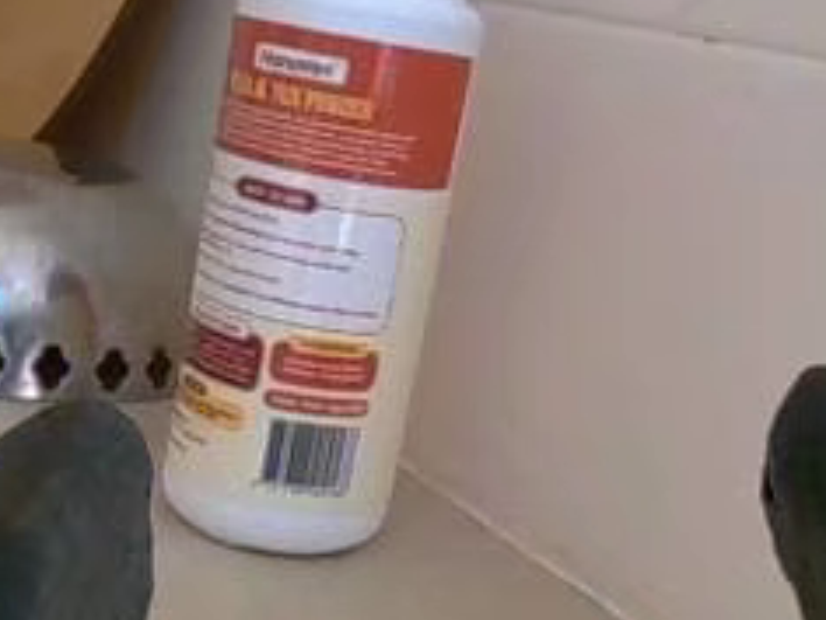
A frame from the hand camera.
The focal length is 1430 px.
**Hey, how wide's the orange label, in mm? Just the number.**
47

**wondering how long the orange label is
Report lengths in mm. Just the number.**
93

